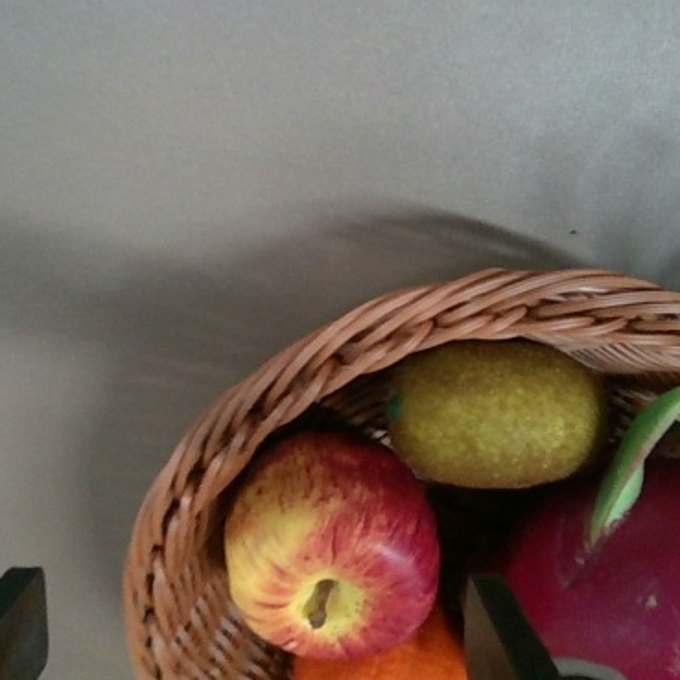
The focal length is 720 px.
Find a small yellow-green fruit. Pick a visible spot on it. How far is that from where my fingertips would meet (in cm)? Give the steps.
Where the fingertips would meet: pixel (257, 615), depth ≈ 16.4 cm
Small yellow-green fruit: pixel (496, 413), depth ≈ 20.2 cm
Ahead = object depth - fingertip depth = 20.2 - 16.4 = 3.8 cm
Right of the fingertips ≈ 6.5 cm
Down from the fingertips ≈ -4.3 cm
Straight-line distance = √(ahead² + right² + down²) = √(3.8² + 6.5² + (-4.3)²) = 8.7 cm
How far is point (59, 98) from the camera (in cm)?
22.6
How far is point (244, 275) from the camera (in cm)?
25.1
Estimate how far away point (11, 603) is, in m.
0.133
